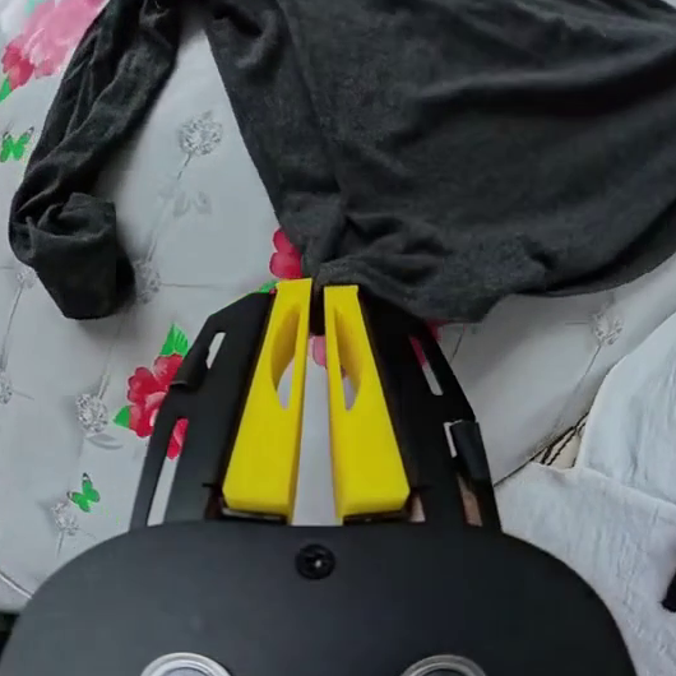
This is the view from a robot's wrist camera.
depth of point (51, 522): 25.0 cm.
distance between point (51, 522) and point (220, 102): 39.8 cm.
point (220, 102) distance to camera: 21.7 cm.
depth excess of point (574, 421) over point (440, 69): 4.4 cm.
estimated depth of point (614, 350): 23.3 cm.
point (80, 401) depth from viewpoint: 24.3 cm.
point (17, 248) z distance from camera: 18.0 cm.
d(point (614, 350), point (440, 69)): 25.1 cm.
